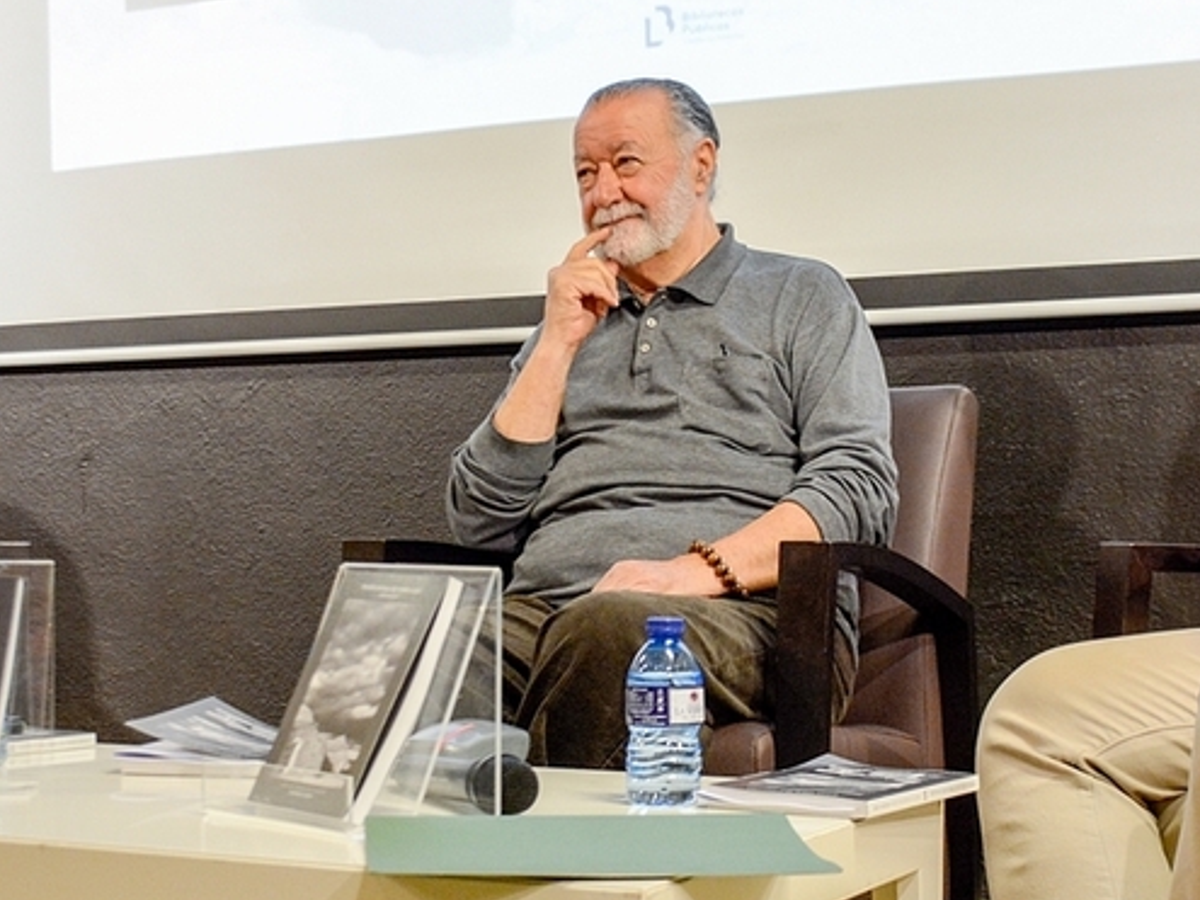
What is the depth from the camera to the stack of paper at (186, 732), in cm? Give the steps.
Edges: (128, 728), (276, 732)
True span across the view ≈ 13.1 cm
Span in the image = √((276 − 128)² + (732 − 728)²) = 148 px
Focal length ≈ 2010 px
Depth = focal length × true span / span in the image = 2010 × 13.1 / 148 = 177.9 cm
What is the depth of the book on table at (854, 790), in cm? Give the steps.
Edges: (704, 777), (963, 793)
True span across the view ≈ 20.3 cm
Span in the image = √((963 − 704)² + (793 − 777)²) = 259 px
Depth = focal length × true span / span in the image = 2010 × 20.3 / 259 = 157.5 cm
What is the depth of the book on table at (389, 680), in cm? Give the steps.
Edges: (436, 566), (334, 829)
True span across the view ≈ 20.5 cm
Span in the image = √((436 − 334)² + (829 − 566)²) = 282 px
Depth = focal length × true span / span in the image = 2010 × 20.5 / 282 = 146.1 cm
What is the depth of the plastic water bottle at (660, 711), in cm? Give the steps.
Edges: (664, 615), (664, 807)
True span across the view ≈ 15.0 cm
Span in the image = 807 − 615 = 192 px
Depth = focal length × true span / span in the image = 2010 × 15.0 / 192 = 157.0 cm
